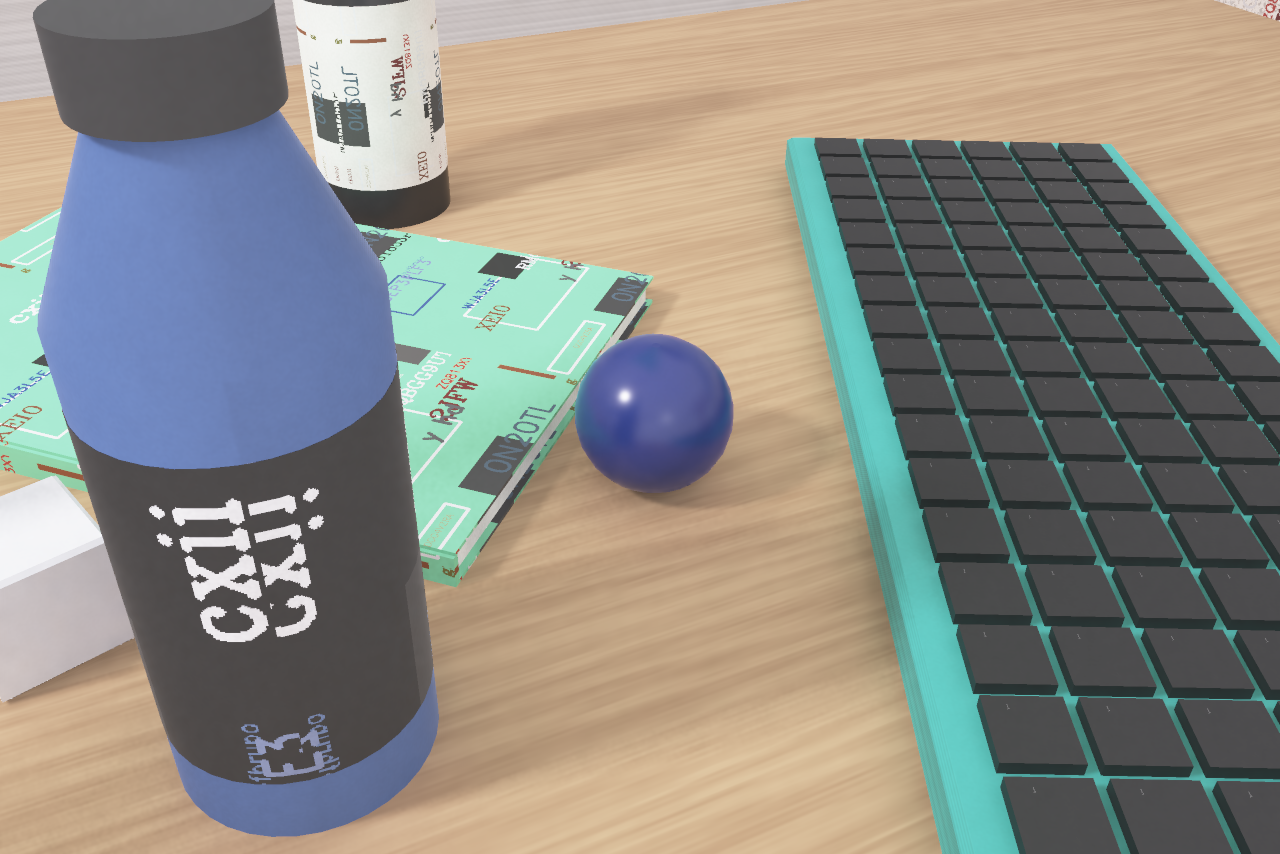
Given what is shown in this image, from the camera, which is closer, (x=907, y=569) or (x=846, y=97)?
(x=907, y=569)

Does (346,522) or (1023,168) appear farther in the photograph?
(1023,168)

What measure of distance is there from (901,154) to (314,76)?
215 millimetres

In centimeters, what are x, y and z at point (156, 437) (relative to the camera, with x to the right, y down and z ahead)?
(-6.8, 0.1, 16.4)

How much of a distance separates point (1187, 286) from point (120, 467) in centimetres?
31.4

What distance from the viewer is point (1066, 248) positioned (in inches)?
15.07

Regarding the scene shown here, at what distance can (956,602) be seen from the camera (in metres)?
0.246

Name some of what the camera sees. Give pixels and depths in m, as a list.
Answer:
- keyboard (1057, 490): 0.277 m

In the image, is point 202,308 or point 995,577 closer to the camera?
point 202,308

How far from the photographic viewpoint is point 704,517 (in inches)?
11.56

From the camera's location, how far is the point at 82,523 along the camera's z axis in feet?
0.797

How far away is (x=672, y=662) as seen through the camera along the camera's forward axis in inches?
9.97

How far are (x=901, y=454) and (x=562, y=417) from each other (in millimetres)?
93

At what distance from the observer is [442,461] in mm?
295

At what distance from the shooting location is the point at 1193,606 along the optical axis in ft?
0.806

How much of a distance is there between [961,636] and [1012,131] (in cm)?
33.9

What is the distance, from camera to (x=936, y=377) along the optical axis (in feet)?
1.040

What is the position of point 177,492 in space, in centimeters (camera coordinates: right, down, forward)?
(-6.7, 0.9, 17.0)
